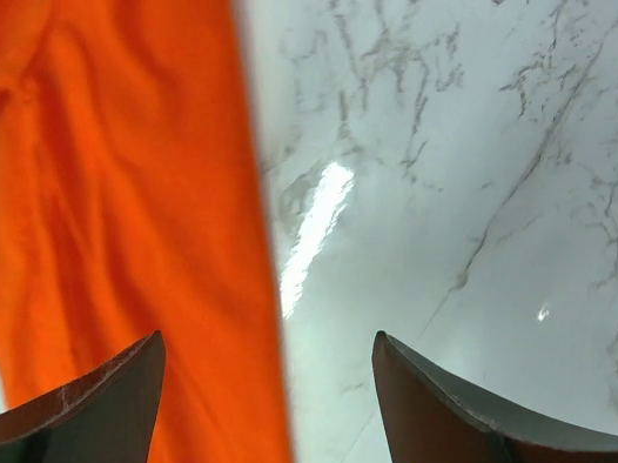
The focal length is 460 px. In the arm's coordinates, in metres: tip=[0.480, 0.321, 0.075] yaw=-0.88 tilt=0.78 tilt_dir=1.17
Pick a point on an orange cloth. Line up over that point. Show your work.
Orange cloth: pixel (95, 120)
Where the gripper would land: (321, 309)
Gap right in the picture: about -0.110 m
Gap up in the picture: about 0.085 m
Picture right, in the arm's axes = (cos(yaw), sin(yaw)) = (cos(-0.88), sin(-0.88)) = (0.637, -0.771)
Picture up, in the arm's axes = (-sin(yaw), cos(yaw)) = (0.771, 0.637)
Move = gap right * picture right + gap up * picture up = -0.110 * (0.637, -0.771) + 0.085 * (0.771, 0.637) = (-0.005, 0.139) m
Goal = tip + move = (0.480, 0.321) + (-0.005, 0.139) = (0.475, 0.460) m
Length of the move = sqrt((-0.005)^2 + 0.139^2) = 0.139 m
Lined up before moving (within 0.02 m)? 0.139 >= 0.02, so no
